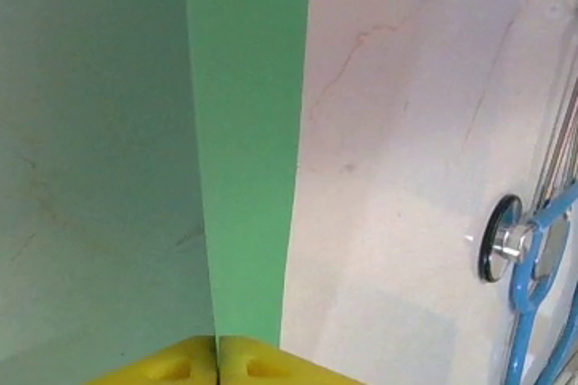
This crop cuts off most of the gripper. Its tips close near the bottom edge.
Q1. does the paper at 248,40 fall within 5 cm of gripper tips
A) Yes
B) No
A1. B

